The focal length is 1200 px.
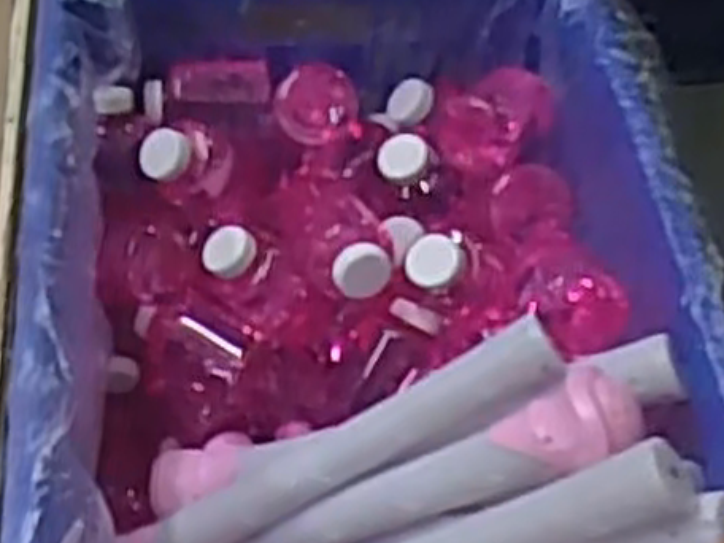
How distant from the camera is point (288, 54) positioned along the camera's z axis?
33.79 inches

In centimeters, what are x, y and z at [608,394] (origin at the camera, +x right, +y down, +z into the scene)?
(11.5, 6.0, 62.3)

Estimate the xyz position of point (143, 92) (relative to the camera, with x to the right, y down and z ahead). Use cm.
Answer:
(-15.0, -12.4, 82.6)

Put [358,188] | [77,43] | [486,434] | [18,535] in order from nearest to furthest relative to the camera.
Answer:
[18,535] → [486,434] → [77,43] → [358,188]

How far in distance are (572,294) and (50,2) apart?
1.198 ft

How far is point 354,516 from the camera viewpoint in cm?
67.5

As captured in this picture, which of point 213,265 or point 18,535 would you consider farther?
point 213,265

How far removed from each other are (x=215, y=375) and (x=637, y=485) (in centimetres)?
31.8

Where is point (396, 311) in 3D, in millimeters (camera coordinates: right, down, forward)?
(20, 26, 804)

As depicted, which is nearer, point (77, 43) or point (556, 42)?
point (77, 43)

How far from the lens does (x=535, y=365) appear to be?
2.136 feet

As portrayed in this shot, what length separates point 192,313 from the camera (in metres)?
0.783

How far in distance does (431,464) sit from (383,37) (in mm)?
333

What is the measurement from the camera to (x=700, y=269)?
68.2cm

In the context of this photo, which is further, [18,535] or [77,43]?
[77,43]

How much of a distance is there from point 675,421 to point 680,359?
3.4 centimetres

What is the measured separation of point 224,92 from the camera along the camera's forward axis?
835 millimetres

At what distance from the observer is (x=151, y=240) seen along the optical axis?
2.506ft

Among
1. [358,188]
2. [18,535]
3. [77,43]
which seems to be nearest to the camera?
[18,535]

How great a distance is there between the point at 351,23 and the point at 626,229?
8.84 inches

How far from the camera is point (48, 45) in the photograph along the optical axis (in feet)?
2.305

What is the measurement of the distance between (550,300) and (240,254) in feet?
0.600

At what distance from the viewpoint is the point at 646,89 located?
76.5 centimetres
